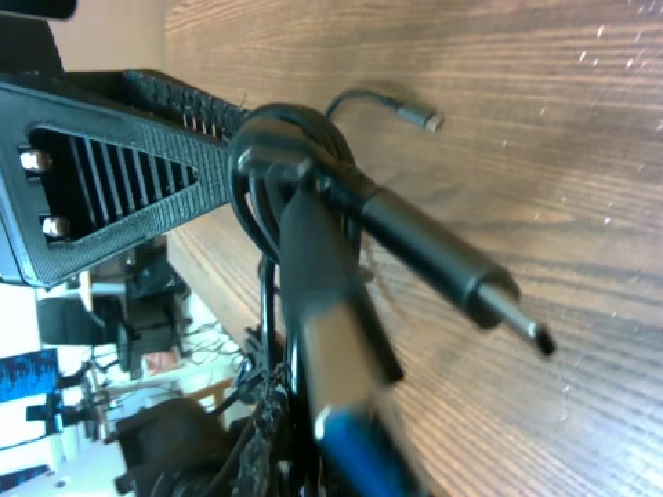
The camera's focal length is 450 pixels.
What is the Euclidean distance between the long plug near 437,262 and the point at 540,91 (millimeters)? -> ~171 mm
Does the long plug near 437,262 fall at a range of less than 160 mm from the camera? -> yes
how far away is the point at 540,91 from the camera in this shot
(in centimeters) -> ~21.6 cm
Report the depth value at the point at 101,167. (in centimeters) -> ~13.4 cm
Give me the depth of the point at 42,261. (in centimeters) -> ~13.9 cm
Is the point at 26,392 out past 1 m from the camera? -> yes
